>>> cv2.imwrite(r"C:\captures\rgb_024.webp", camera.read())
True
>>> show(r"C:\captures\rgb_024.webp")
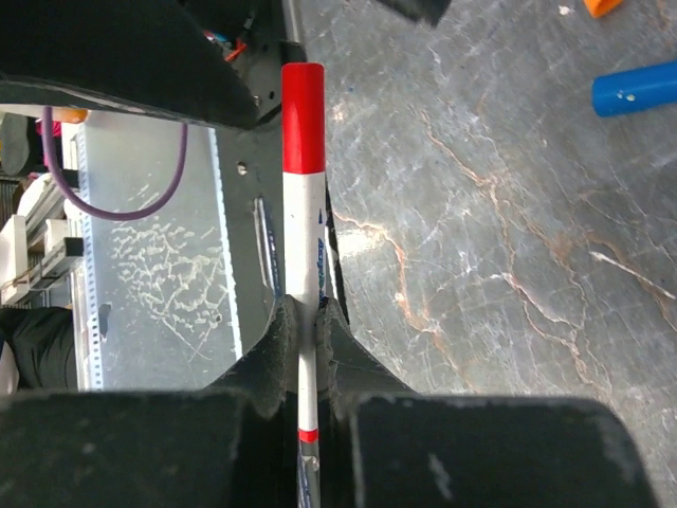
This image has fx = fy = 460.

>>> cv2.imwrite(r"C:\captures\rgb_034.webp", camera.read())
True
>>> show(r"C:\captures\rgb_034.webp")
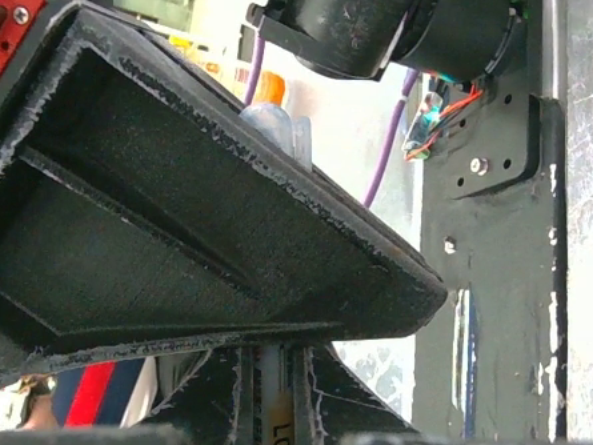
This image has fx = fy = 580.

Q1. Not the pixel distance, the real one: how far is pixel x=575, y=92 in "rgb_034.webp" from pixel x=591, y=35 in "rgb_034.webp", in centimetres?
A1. About 3.0 cm.

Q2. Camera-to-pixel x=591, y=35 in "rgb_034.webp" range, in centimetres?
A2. 30.7 cm from the camera.

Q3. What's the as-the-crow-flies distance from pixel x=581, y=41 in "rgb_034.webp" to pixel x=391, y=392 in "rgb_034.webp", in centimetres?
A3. I'd say 24.7 cm.

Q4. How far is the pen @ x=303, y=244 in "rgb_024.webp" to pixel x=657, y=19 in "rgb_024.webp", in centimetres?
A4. It's about 16.9 cm.

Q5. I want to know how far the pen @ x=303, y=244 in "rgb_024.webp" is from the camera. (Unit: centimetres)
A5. 13.7 cm or so.

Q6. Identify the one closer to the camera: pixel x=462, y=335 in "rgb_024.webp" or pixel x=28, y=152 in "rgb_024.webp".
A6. That would be pixel x=462, y=335 in "rgb_024.webp".

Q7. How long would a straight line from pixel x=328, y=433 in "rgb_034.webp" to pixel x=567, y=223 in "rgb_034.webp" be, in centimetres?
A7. Best guess: 26.5 cm.

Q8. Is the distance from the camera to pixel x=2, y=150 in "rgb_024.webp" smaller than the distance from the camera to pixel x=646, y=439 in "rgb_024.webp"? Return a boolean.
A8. false

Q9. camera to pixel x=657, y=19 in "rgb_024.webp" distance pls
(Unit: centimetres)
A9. That's 18.4 cm.

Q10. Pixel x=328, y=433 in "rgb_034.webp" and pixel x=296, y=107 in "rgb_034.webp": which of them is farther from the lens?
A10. It's pixel x=296, y=107 in "rgb_034.webp".

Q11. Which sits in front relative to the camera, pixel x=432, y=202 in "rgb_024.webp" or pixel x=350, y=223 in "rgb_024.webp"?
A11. pixel x=432, y=202 in "rgb_024.webp"

